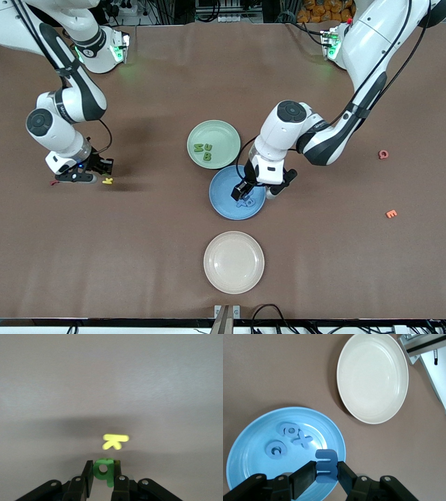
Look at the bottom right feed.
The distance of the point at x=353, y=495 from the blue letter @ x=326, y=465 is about 0.06 m.
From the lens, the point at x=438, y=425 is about 0.46 m away.
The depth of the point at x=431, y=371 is 0.40 m.
